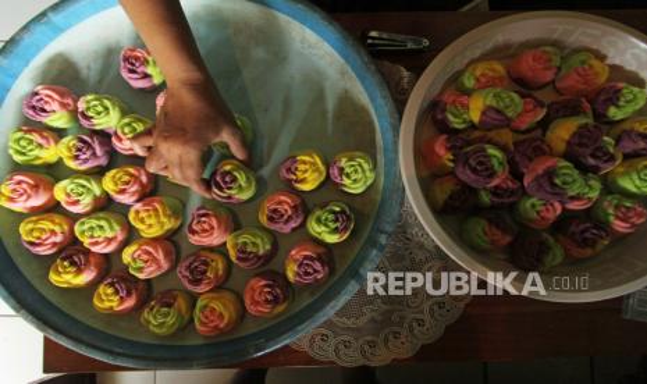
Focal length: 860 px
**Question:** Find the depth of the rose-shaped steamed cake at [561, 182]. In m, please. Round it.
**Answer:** 0.90 m

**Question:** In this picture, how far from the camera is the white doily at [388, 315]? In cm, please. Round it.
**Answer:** 97 cm

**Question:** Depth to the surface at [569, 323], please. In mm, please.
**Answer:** 975 mm

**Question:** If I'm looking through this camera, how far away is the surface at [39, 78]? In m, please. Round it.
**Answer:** 1.04 m

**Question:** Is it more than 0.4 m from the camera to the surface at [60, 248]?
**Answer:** yes

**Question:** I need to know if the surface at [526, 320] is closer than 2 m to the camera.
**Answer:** yes

